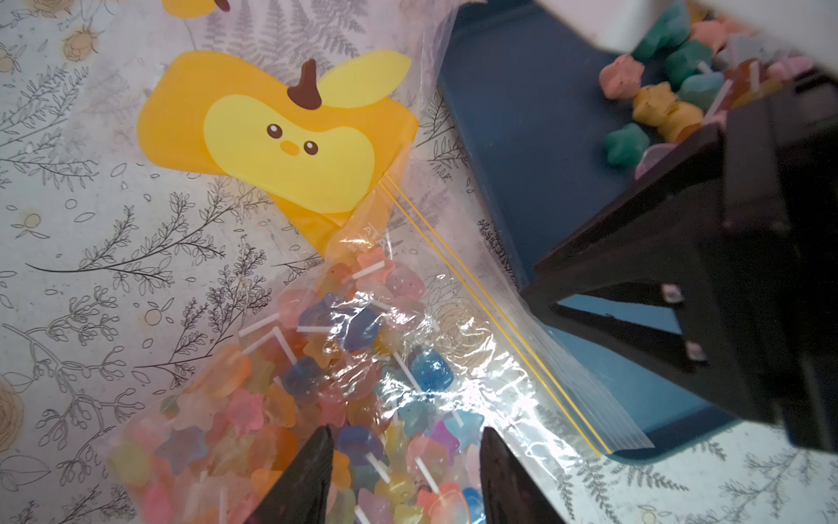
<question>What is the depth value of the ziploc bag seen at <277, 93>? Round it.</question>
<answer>Close to 6 in.</answer>
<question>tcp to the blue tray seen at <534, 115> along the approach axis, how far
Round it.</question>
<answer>About 6 in.</answer>
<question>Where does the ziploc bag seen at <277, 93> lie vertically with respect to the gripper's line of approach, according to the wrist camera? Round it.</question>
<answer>Offset is 4 in up.</answer>
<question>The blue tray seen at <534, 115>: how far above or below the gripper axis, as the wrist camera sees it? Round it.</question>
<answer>Target offset 3 in up.</answer>
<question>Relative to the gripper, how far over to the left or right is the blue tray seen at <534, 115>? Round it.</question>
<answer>3 in to the right, more or less.</answer>
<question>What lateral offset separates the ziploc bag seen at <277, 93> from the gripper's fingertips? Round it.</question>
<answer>3 in to the left, approximately.</answer>
